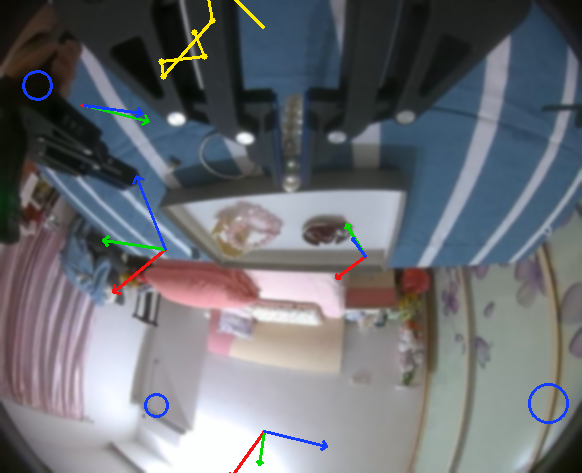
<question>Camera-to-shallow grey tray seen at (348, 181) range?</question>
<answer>8.5 inches</answer>
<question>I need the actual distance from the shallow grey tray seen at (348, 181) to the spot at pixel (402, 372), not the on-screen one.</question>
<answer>81.9 inches</answer>
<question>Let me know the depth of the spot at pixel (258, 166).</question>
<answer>9.7 inches</answer>
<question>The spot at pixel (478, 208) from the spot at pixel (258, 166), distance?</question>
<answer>12.0 inches</answer>
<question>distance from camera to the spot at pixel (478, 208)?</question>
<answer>9.2 inches</answer>
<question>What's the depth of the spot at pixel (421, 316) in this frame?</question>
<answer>70.8 inches</answer>
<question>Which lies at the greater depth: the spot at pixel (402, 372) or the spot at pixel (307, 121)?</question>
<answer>the spot at pixel (402, 372)</answer>
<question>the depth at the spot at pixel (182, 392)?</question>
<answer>79.4 inches</answer>
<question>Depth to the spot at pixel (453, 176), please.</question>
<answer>8.0 inches</answer>
